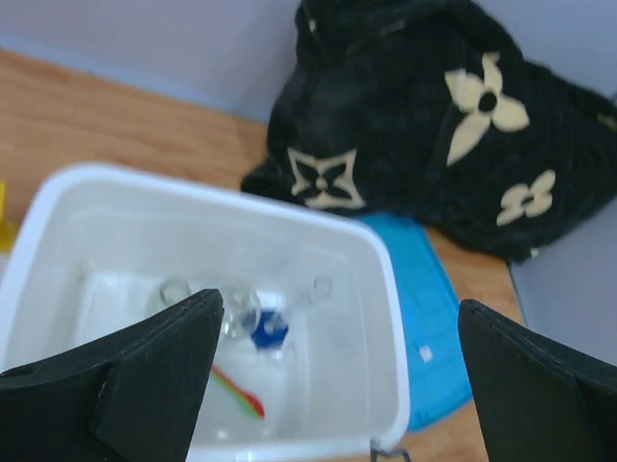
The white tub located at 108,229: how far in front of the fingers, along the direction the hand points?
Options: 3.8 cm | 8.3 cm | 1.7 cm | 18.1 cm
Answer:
18.1 cm
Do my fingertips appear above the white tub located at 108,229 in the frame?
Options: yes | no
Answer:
no
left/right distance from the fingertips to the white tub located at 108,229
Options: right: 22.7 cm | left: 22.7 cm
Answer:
left: 22.7 cm
